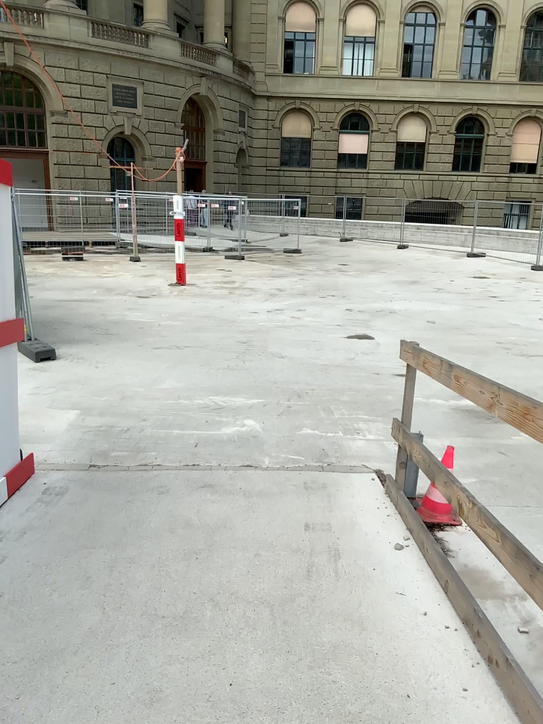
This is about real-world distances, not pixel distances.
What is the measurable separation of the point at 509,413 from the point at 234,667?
143cm

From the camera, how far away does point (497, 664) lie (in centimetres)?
218

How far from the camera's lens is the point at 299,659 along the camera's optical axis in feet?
7.67

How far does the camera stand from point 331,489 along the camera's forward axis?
4.05 m

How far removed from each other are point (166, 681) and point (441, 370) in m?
1.84

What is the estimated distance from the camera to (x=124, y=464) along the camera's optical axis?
4.45 meters

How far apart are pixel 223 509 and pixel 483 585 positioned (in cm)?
155

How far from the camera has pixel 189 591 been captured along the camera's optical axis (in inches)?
110

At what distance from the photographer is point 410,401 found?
372cm

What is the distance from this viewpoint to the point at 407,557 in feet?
10.4

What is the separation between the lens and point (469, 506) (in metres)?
2.54

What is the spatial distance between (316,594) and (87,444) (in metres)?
2.68

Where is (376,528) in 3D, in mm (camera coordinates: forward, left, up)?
(3492, -599, -979)

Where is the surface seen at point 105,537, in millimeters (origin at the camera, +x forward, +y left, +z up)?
(3311, 923, -975)

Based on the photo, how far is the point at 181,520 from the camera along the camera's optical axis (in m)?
3.55

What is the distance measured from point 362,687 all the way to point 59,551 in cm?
173

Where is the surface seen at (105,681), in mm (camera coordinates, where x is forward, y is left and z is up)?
(2189, 610, -1168)
